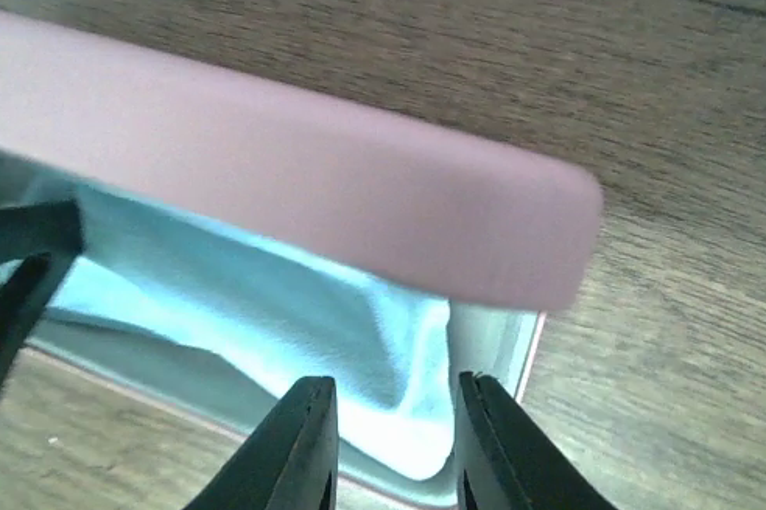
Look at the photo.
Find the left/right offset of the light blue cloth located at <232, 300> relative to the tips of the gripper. Left 3.9 centimetres
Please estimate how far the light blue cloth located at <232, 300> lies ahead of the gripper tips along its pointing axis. ~4.9 centimetres
